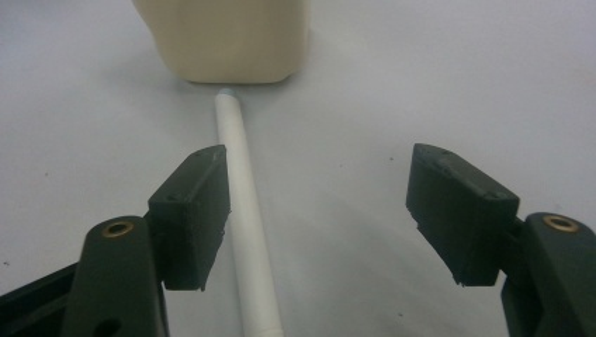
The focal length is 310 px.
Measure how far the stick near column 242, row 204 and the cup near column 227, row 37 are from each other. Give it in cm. 8.0
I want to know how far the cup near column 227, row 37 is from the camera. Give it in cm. 14.5
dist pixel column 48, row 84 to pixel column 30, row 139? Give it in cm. 4.6
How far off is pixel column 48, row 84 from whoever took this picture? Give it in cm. 18.7
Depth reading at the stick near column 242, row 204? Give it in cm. 12.8
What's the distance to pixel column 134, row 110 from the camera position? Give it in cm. 17.3
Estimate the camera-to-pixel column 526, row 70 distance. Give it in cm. 17.7
